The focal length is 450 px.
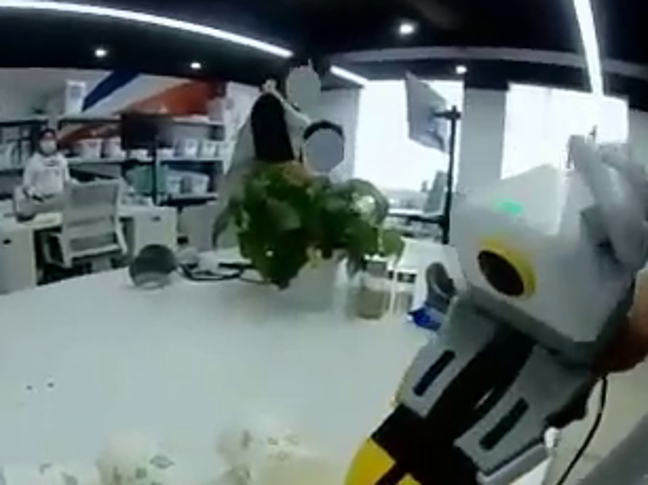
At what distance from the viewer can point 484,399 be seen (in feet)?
0.614

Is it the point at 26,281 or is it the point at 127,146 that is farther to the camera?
the point at 127,146

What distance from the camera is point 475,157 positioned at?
18.592 feet

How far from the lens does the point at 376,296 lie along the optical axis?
913mm

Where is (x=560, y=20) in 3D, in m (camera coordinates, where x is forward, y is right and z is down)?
(3.782, 2.401, -2.468)

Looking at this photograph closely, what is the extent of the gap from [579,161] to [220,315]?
31.01 inches

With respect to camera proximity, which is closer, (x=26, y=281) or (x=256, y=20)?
(x=26, y=281)

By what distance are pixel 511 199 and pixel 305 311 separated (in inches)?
30.96

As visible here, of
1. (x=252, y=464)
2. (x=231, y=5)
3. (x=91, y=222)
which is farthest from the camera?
(x=231, y=5)

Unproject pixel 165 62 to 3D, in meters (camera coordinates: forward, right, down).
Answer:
(5.608, -2.110, -2.609)

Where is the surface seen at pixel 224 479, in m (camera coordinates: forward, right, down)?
(0.372, -0.095, 0.222)

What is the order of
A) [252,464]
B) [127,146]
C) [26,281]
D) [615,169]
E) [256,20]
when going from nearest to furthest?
1. [615,169]
2. [252,464]
3. [26,281]
4. [127,146]
5. [256,20]

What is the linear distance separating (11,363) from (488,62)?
615.7cm

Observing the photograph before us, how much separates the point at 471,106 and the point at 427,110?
3.958m

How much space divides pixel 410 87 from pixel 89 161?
4.134 meters

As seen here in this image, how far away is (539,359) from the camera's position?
172mm

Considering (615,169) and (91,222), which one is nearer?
(615,169)

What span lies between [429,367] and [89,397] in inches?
19.06

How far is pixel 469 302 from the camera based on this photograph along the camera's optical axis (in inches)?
8.14

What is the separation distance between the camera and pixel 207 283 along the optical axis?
3.576 ft

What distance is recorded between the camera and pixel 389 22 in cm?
467.0

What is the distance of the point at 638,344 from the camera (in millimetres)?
189

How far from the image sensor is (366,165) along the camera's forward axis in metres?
6.199
